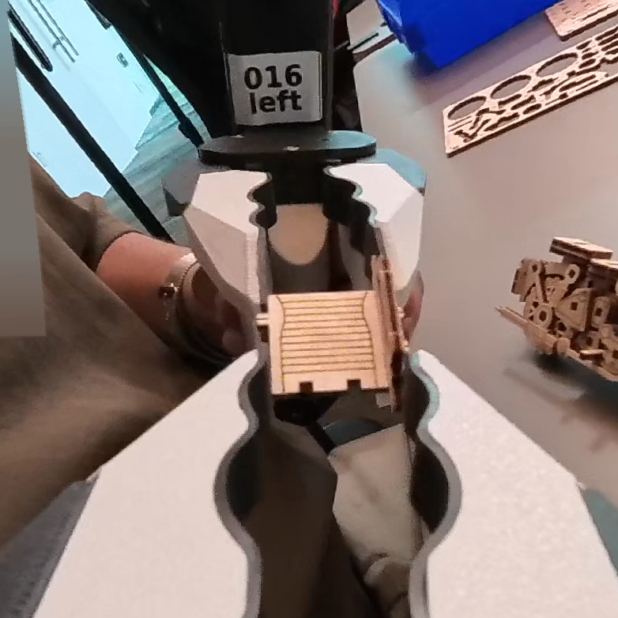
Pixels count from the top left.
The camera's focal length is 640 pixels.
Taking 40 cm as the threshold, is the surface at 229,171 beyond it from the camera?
nope
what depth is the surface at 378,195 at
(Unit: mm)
210 mm
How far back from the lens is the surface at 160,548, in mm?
79 mm
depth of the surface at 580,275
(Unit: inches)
10.1 in
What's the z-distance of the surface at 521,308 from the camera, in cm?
31.7 cm
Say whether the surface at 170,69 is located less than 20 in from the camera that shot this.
nope
